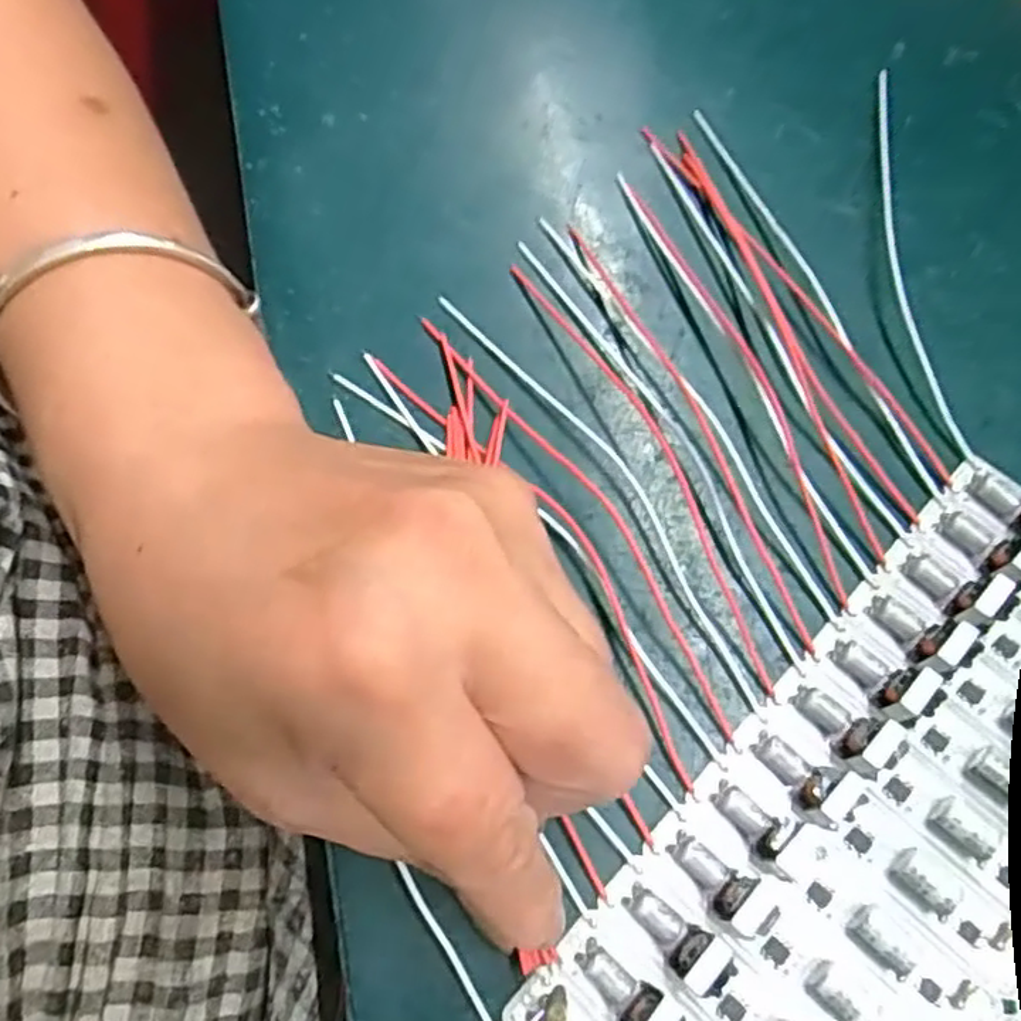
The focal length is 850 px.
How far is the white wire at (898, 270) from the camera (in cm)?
25.0
